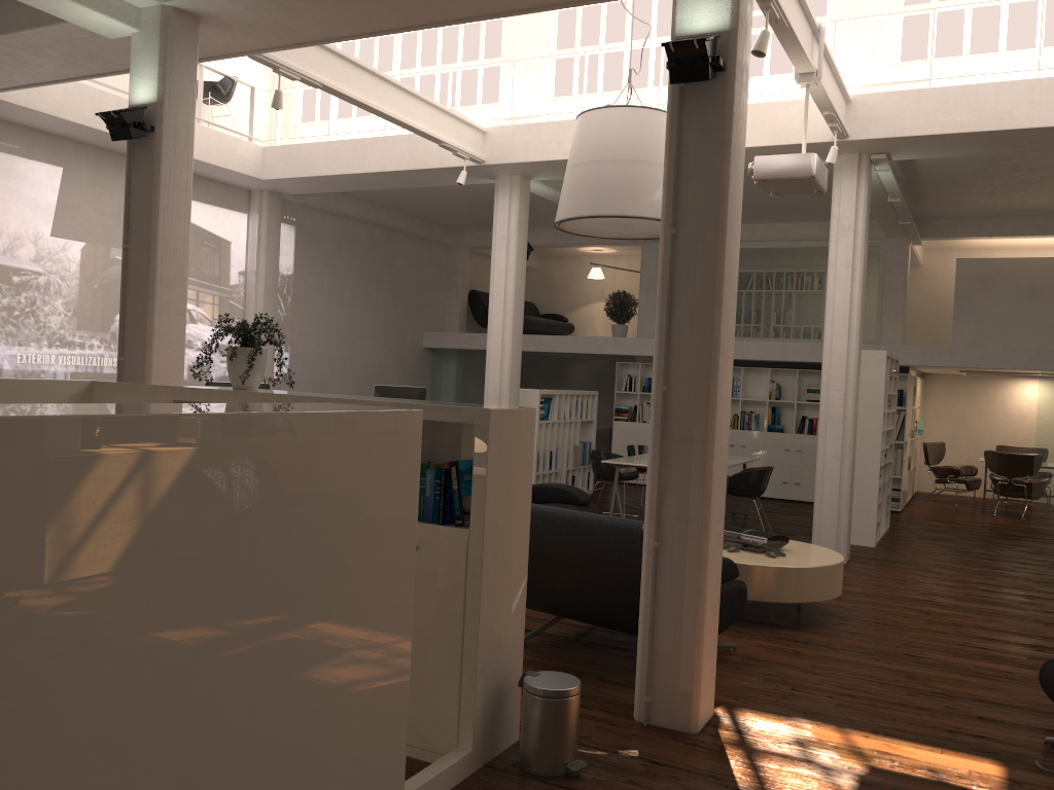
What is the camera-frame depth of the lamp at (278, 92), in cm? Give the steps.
Edges: (281, 75), (274, 109)
Physical size across the view ≈ 34.7 cm
Size in the image = √((281 − 274)² + (109 − 75)²) = 35 px
Focal length ≈ 910 px
Depth = focal length × physical size / size in the image = 910 × 34.7 / 35 = 902.2 cm
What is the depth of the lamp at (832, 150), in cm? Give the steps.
Edges: (837, 133), (828, 164)
Physical size across the view ≈ 35.8 cm
Size in the image = √((837 − 828)² + (164 − 133)²) = 32 px
Depth = focal length × physical size / size in the image = 910 × 35.8 / 32 = 1018.1 cm
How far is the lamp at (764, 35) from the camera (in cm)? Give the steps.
Edges: (768, 10), (752, 55)
Physical size across the view ≈ 36.1 cm
Size in the image = √((768 − 752)² + (55 − 10)²) = 48 px
Depth = focal length × physical size / size in the image = 910 × 36.1 / 48 = 684.4 cm
